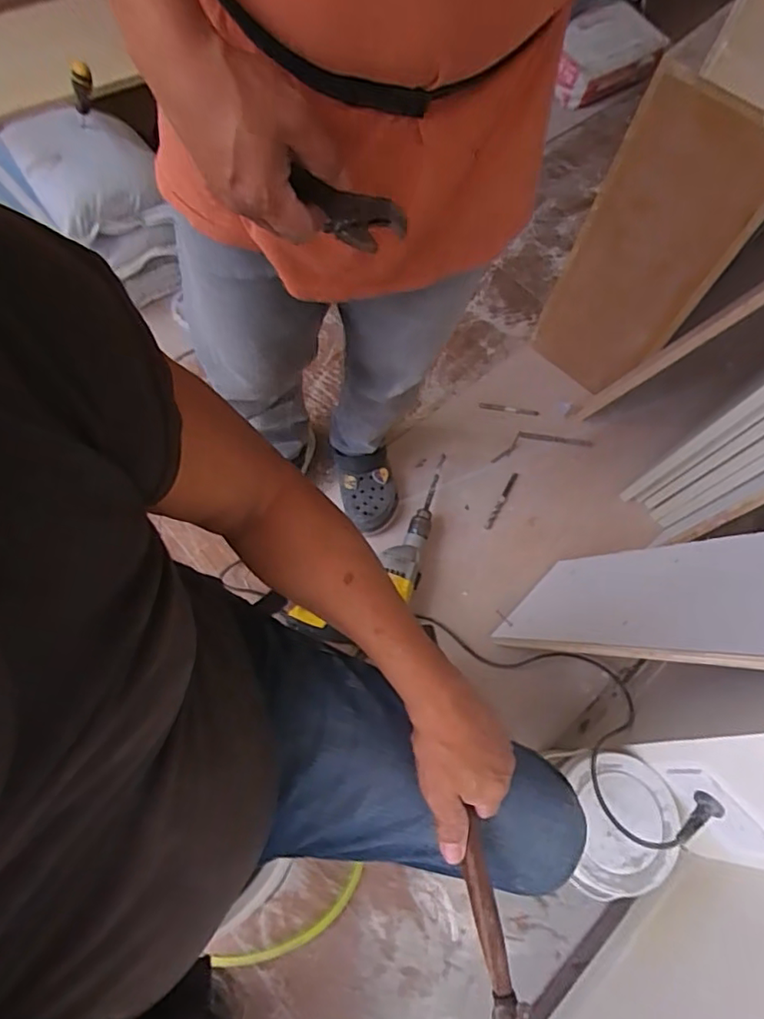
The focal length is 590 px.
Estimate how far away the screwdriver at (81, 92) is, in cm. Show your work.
Edges: (78, 61), (87, 115)
Actual size across the view ≈ 10.0 cm
Size in the image = √((87 - 78)² + (115 - 61)²) = 55 px
Depth = focal length × actual size / size in the image = 590 × 10.0 / 55 = 107.3 cm
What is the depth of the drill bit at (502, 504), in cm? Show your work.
Edges: (517, 473), (486, 529)
Actual size across the view ≈ 12.8 cm
Size in the image = √((517 - 486)² + (529 - 473)²) = 64 px
Depth = focal length × actual size / size in the image = 590 × 12.8 / 64 = 118.0 cm
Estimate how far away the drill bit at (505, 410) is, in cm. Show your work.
Edges: (478, 405), (539, 413)
Actual size across the view ≈ 13.0 cm
Size in the image = √((539 - 478)² + (413 - 405)²) = 62 px
Depth = focal length × actual size / size in the image = 590 × 13.0 / 62 = 123.7 cm
